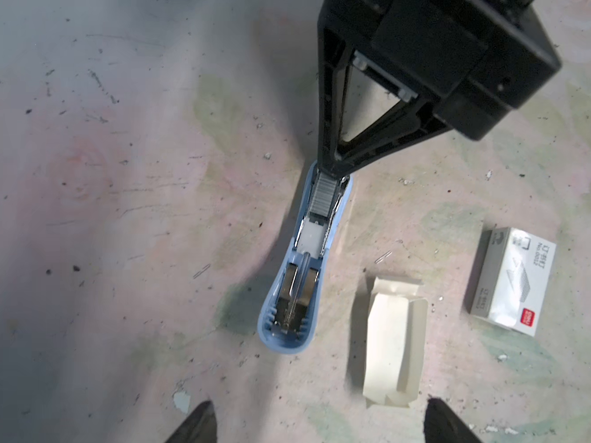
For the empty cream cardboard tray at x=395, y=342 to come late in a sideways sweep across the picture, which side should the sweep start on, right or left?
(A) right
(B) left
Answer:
B
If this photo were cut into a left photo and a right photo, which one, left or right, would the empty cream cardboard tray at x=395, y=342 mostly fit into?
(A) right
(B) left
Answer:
A
